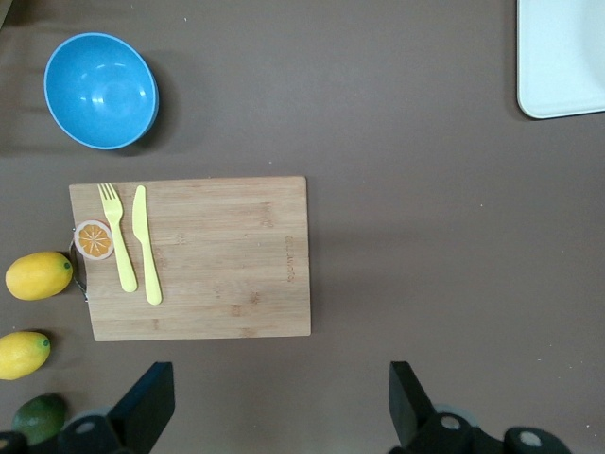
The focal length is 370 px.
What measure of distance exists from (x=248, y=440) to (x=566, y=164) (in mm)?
651

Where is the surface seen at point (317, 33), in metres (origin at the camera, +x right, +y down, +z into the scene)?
(0.015, -0.262, 0.483)

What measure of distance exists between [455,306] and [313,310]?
217mm

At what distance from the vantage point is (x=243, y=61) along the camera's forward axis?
1.606 feet

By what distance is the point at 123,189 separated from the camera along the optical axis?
0.509 metres

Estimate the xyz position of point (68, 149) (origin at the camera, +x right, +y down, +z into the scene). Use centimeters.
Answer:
(-33.4, -11.4, 51.2)

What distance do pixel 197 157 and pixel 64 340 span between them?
361 millimetres

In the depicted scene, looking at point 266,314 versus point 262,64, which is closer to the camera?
point 262,64

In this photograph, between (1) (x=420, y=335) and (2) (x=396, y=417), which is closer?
(2) (x=396, y=417)

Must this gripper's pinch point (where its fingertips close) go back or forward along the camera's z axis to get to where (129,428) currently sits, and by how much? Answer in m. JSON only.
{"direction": "back", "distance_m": 0.049}

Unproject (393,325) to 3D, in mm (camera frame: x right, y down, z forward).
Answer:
(136, 146, 565)

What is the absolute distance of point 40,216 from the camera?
53.0cm

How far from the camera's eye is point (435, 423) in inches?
4.11

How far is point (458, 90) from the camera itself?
0.497 m

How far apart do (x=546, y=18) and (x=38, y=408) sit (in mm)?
909

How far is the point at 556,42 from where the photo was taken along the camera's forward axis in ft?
1.587

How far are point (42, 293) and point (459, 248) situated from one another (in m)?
0.598

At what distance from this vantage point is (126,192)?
0.509 meters

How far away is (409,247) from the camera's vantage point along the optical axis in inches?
21.27

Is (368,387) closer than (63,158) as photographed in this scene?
No

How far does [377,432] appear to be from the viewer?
23.73 inches

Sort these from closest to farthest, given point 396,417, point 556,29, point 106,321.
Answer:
point 396,417
point 556,29
point 106,321

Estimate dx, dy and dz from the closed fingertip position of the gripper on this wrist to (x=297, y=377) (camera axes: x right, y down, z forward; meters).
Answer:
(-0.003, 0.171, 0.418)

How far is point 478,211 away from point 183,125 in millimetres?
437

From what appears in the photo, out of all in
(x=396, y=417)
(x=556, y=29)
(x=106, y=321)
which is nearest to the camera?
(x=396, y=417)

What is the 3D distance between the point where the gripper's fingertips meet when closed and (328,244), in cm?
38.0

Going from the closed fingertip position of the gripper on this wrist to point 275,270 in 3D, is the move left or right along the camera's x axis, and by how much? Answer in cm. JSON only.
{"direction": "left", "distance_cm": 3.3}
